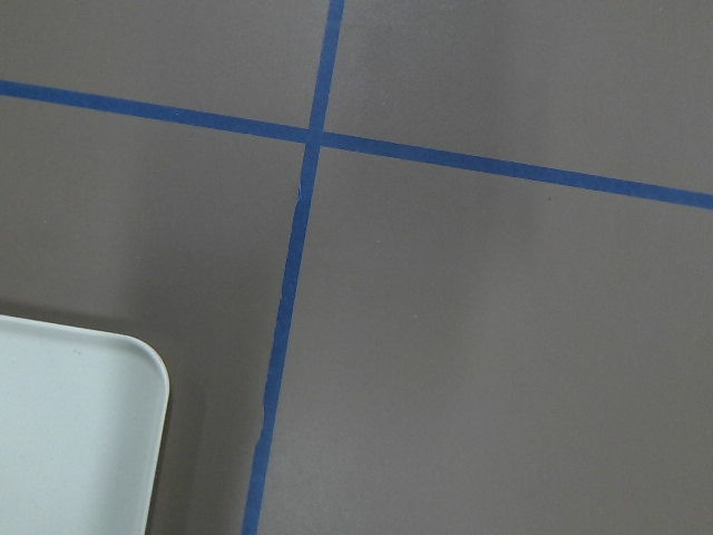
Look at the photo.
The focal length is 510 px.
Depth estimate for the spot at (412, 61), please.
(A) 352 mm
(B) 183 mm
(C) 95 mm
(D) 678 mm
(A)

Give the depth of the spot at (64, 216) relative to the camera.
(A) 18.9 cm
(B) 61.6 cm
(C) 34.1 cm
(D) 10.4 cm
(C)

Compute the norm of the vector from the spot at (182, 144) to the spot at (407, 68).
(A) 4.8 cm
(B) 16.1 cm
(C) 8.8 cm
(B)

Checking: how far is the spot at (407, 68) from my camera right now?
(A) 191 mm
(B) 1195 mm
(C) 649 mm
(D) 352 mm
(D)

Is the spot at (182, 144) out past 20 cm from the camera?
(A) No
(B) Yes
(B)

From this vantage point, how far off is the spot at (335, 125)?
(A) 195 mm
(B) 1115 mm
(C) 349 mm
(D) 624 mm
(C)

